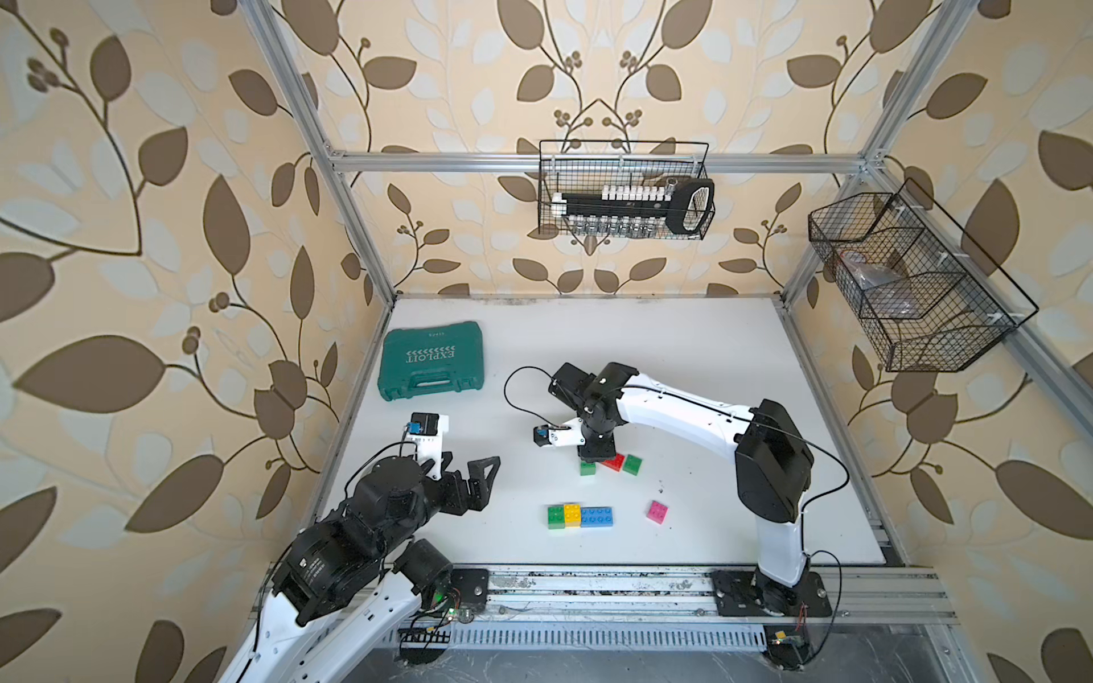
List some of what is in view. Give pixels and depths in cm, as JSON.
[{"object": "green lego brick front row", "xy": [555, 514], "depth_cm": 81.3}, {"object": "yellow lego brick", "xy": [572, 511], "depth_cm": 81.3}, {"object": "black white socket tool set", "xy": [683, 206], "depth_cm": 84.8}, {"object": "pink lego brick", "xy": [657, 512], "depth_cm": 83.2}, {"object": "plastic bag in basket", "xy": [887, 291], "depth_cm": 71.0}, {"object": "blue lego brick", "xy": [589, 516], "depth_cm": 82.7}]
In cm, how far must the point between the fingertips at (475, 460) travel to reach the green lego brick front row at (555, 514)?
23.2
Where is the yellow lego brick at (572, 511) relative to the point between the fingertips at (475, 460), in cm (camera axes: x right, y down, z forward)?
16.3, 13.8, 12.8
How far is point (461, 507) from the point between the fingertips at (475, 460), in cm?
11.2
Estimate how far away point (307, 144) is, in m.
0.887
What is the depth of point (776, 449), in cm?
53.2
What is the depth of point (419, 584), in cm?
63.7
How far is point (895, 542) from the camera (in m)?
0.858
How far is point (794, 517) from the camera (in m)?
0.518
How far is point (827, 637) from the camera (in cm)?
71.0
